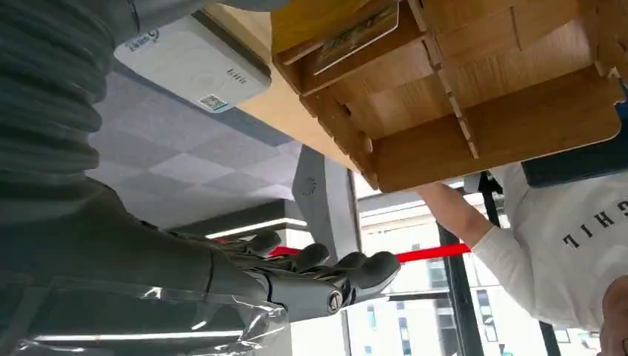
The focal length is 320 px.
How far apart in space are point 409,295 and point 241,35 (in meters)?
3.802

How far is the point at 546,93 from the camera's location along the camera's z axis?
0.849 ft

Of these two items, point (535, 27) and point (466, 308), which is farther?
point (466, 308)

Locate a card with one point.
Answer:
(356, 33)

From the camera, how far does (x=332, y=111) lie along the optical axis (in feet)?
0.951

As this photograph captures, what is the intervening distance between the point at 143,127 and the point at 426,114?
6.486ft

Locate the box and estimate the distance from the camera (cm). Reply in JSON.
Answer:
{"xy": [475, 111], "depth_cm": 28.7}

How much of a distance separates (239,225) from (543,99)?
11.936ft

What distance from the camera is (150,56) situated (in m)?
0.264

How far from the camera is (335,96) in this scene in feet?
0.972

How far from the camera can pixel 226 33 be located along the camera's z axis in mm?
275

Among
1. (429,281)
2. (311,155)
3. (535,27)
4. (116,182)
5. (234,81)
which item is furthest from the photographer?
(429,281)

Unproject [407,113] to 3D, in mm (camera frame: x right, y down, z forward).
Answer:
(89, -64, 307)

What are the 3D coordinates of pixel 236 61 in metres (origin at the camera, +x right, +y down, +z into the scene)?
(-0.069, -0.105, 0.283)

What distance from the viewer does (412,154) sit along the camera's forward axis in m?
0.314

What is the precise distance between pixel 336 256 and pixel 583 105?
1.182m

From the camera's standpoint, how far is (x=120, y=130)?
190.7 centimetres

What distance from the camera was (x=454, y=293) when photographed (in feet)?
10.505

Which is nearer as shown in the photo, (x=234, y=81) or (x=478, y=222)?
(x=234, y=81)
